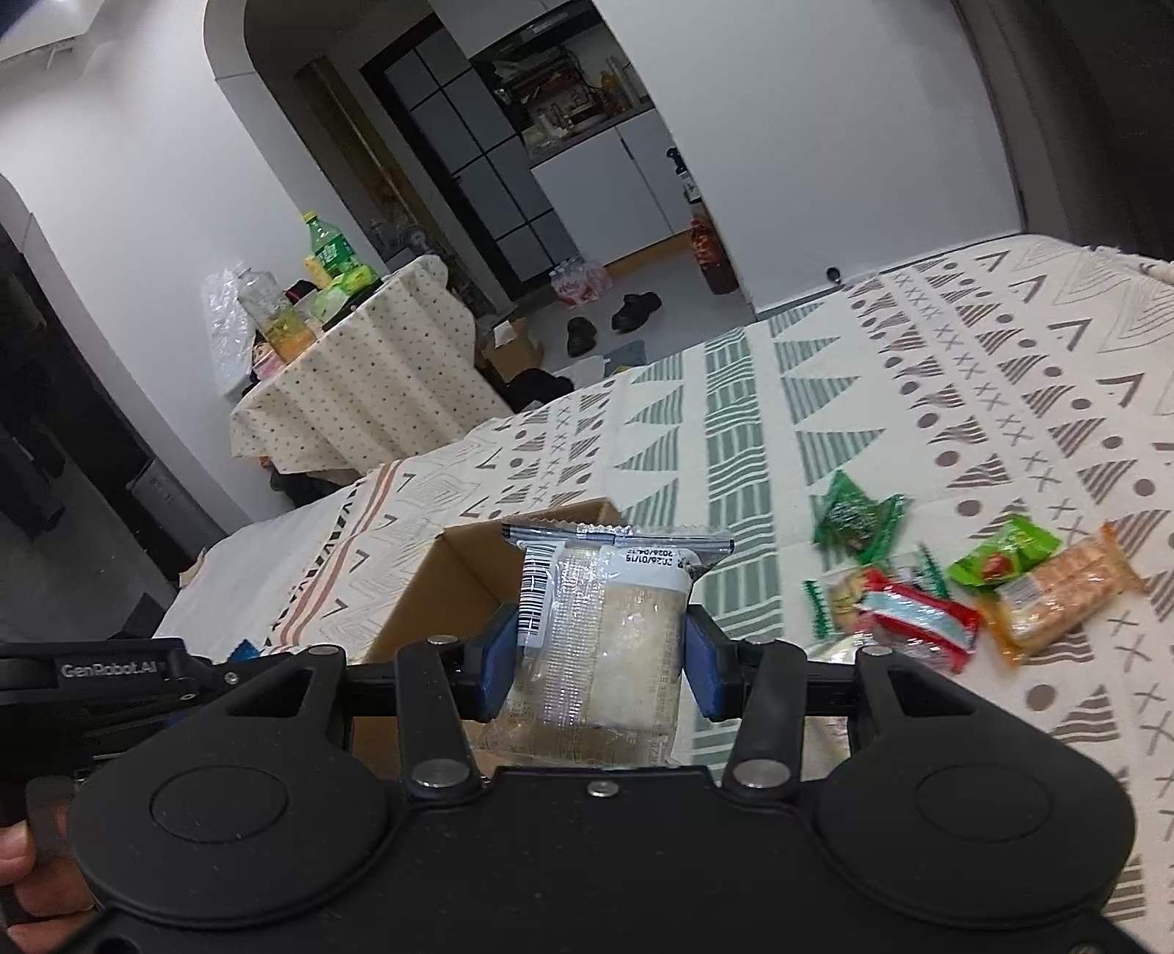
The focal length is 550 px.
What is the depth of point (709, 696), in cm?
9.9
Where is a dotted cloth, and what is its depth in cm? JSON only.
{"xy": [389, 385], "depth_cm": 95.5}
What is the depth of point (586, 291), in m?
2.553
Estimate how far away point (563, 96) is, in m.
2.456
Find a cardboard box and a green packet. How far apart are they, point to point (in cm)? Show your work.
Cardboard box: pixel (511, 352), depth ~ 216.7 cm
Green packet: pixel (1021, 544), depth ~ 22.8 cm
Offset in the image plane ~ 81.6 cm
Depth offset = 216.7 - 22.8 = 193.9 cm
Straight-line distance = sqrt(offset in the image plane**2 + depth offset**2) = sqrt(81.6**2 + 193.9**2) = 210.4 cm
